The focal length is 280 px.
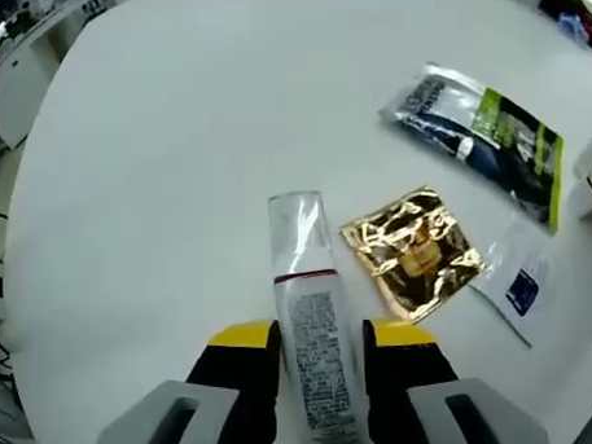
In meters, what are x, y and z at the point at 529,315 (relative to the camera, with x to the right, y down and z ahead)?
(0.135, 0.059, 0.111)

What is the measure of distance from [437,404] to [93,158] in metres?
0.274

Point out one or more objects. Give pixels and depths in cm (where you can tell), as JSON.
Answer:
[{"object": "white desk", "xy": [170, 118], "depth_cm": 19.9}, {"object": "dark pouch", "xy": [474, 131], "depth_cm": 16.8}, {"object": "small white sachet", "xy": [516, 284], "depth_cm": 12.1}, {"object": "clear bottle", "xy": [312, 344]}, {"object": "gold foil sachet", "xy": [412, 251], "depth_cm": 13.8}]

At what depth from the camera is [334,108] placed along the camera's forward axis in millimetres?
187

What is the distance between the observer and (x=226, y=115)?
193 mm

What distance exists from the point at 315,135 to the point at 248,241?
0.275ft

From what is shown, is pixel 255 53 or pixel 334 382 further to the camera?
pixel 255 53

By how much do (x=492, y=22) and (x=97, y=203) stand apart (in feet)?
1.948

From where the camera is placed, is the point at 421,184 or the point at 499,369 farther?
the point at 421,184

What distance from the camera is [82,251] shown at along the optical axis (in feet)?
0.499

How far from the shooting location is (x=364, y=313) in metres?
0.127

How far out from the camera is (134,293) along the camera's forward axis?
5.46 inches

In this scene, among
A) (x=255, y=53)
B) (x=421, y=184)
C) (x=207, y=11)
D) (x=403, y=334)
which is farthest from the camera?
(x=207, y=11)

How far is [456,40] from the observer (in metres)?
0.237

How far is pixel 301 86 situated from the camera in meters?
0.201

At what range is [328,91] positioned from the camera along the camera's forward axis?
0.645 ft

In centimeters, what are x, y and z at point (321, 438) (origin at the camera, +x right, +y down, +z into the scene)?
(0.8, 8.5, 8.3)

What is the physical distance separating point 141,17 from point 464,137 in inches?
22.50
